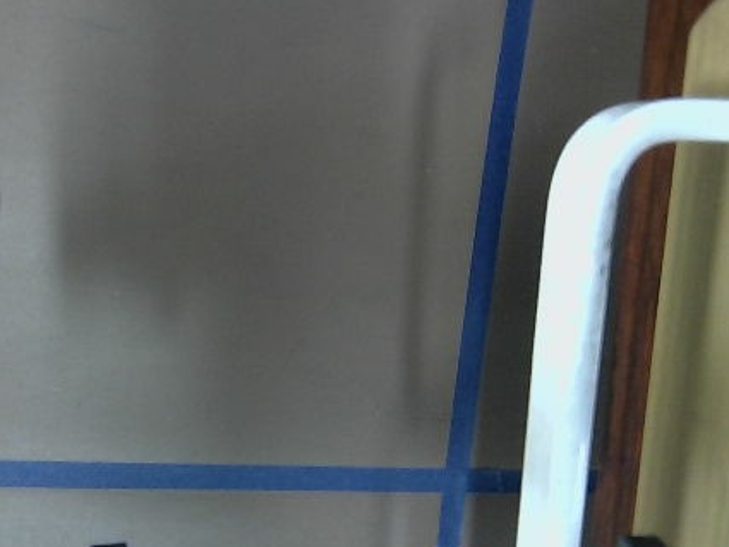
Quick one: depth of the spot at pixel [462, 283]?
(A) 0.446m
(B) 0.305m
B
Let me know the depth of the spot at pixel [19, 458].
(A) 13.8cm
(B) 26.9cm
B
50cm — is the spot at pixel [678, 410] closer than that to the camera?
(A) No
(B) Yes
B
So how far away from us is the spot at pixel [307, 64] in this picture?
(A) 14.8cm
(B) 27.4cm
B
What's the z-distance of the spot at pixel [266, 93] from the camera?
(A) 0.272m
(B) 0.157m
A
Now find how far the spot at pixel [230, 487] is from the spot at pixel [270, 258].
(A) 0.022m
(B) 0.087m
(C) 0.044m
B
